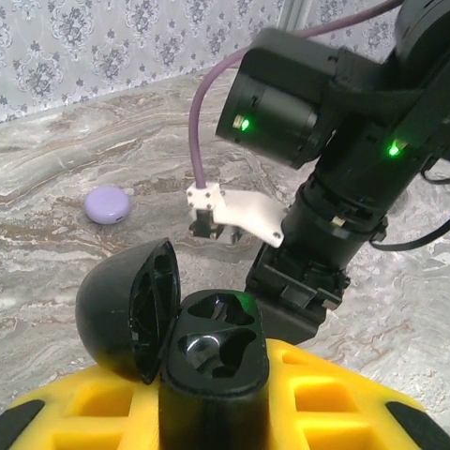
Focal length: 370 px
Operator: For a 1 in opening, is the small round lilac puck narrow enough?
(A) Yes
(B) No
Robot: (B) No
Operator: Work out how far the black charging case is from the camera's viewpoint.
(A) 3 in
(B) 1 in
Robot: (A) 3 in
